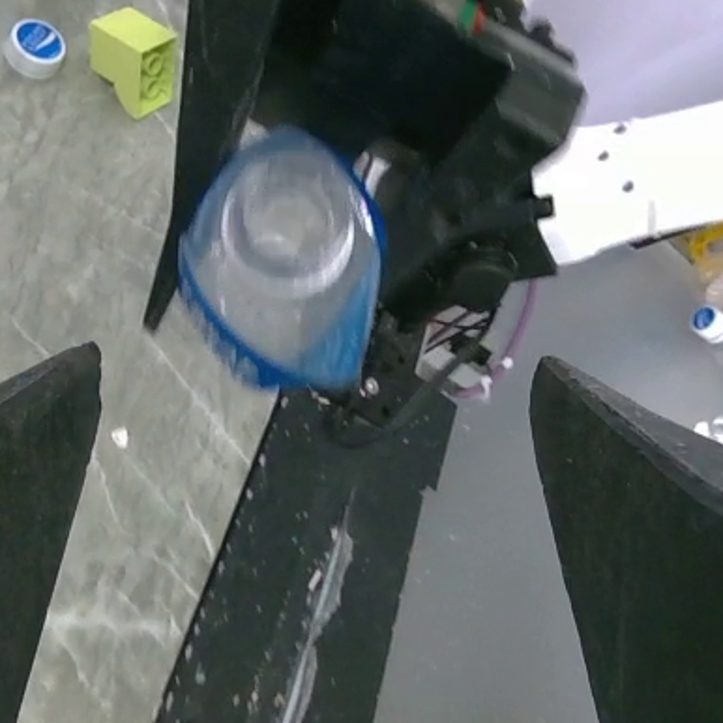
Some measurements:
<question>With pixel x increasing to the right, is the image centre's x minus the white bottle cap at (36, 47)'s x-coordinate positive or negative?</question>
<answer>positive</answer>
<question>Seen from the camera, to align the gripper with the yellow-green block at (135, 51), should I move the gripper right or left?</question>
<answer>left</answer>
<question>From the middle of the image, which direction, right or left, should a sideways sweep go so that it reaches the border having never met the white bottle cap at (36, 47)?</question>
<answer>right</answer>
